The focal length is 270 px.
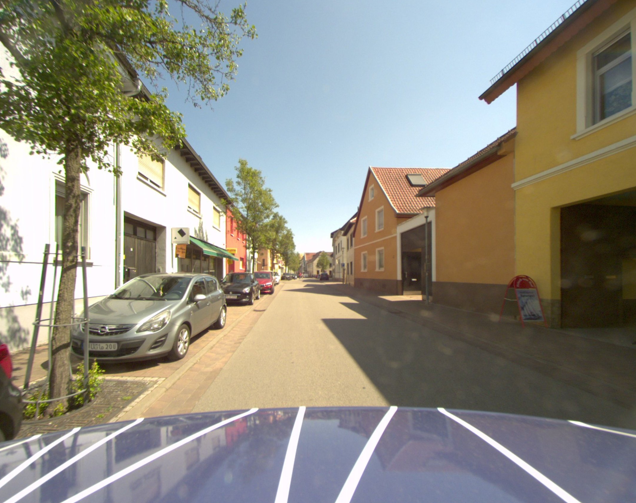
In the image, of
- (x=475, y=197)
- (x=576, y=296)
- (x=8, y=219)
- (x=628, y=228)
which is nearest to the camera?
(x=8, y=219)

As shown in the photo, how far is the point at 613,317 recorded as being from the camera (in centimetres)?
779

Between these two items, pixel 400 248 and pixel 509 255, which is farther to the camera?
pixel 400 248

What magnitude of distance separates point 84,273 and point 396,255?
52.9 feet

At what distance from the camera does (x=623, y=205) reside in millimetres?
8564

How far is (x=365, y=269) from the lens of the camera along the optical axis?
24.8 m

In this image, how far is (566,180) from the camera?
24.1ft

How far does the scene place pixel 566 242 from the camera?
768 cm

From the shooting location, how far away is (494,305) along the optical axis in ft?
30.5

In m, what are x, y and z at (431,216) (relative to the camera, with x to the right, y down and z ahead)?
(5.45, -1.65, 13.64)

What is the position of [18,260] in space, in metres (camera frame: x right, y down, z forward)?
(-5.62, 0.18, 4.73)

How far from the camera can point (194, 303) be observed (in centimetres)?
501

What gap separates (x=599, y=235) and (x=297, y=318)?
347 inches

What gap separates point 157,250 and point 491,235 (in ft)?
41.2

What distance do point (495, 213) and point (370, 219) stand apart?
1395cm

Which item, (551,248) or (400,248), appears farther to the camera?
(400,248)

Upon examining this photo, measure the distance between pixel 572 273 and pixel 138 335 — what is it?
402 inches

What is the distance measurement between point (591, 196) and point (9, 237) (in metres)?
12.1

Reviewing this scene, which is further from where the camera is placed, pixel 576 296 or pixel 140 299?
pixel 576 296

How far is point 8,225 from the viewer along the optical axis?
4590 millimetres

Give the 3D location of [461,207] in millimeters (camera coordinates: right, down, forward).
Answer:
(5679, -1717, 11354)

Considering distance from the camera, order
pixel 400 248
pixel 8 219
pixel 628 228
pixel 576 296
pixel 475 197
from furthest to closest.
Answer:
pixel 400 248, pixel 475 197, pixel 628 228, pixel 576 296, pixel 8 219

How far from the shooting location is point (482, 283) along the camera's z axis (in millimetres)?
10044
